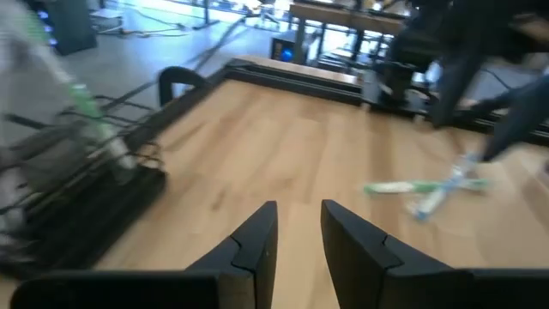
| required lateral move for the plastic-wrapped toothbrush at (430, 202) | Right |
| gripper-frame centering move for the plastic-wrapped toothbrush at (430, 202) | Right 0.190 metres, then down 0.124 metres |
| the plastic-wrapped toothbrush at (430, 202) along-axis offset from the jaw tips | 0.222 metres |
